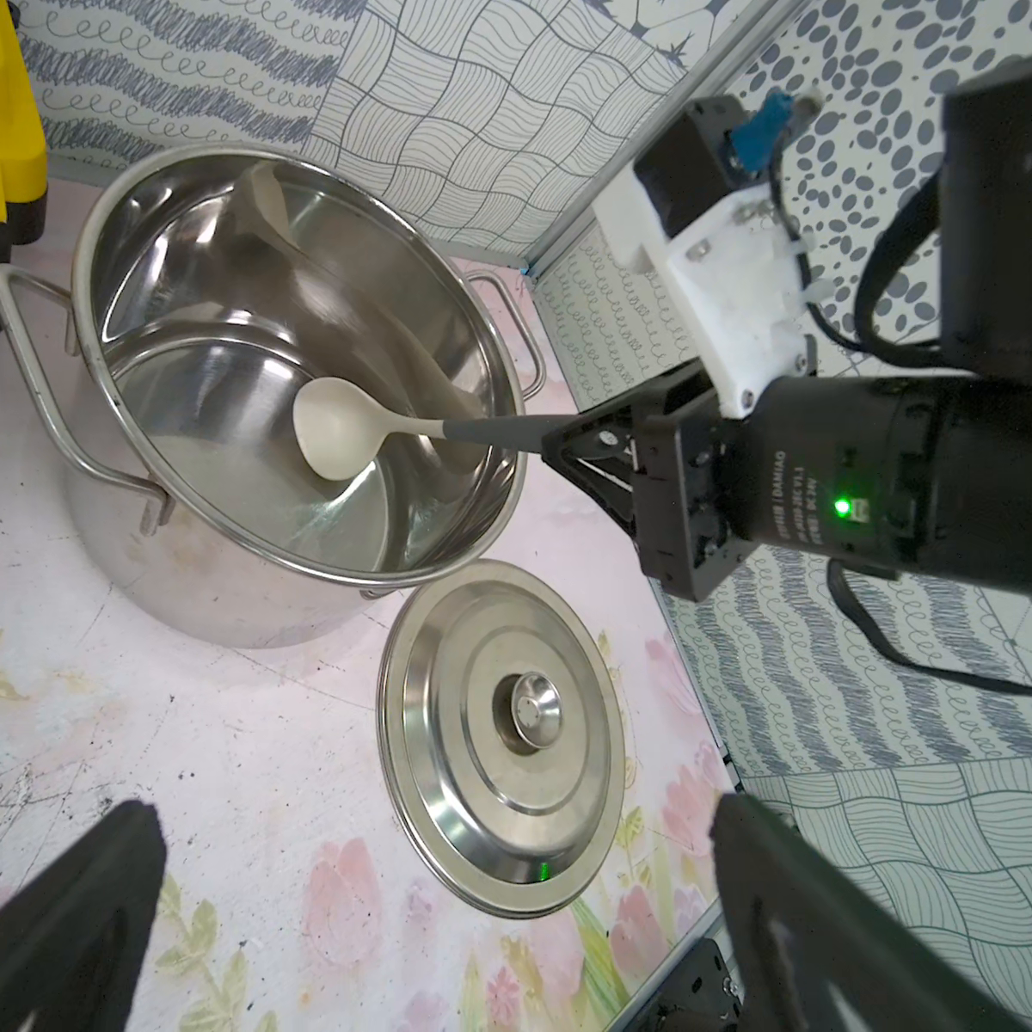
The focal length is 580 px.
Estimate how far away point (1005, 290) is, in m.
0.13
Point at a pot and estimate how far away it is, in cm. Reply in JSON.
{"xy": [249, 277], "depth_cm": 43.2}
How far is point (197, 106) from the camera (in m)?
0.48
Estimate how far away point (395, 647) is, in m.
0.46
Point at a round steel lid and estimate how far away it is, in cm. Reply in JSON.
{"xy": [501, 740], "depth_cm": 46.8}
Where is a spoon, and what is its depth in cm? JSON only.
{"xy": [340, 424], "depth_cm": 46.9}
